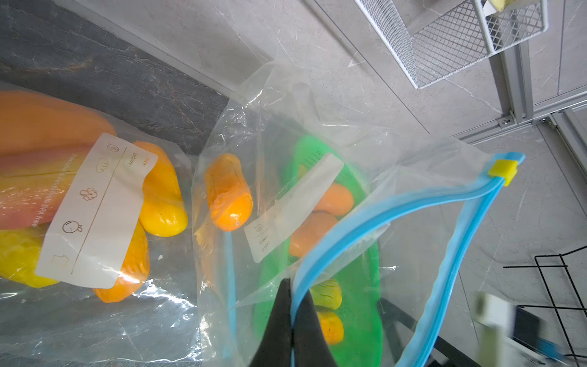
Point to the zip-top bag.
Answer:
[317,127]

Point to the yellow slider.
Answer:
[504,168]

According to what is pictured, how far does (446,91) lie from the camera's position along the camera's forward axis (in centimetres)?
47.5

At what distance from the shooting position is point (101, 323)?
22.0 centimetres

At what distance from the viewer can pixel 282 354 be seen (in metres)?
0.058

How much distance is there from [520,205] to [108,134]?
836 mm

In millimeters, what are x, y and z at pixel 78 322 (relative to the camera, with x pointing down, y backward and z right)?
(141, -210, -221)

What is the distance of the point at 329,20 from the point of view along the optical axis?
33.7 cm

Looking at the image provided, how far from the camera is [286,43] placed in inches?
14.55

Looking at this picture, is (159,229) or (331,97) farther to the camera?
(331,97)

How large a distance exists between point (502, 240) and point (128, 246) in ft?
2.554

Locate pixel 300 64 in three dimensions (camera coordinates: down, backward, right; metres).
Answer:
(-0.205, -0.405, 0.015)

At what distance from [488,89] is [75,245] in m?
0.738

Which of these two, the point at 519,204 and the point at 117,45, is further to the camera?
the point at 519,204

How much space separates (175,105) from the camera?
0.347m

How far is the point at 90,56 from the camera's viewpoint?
28.7cm

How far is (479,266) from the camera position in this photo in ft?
1.807

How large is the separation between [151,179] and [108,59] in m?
0.202
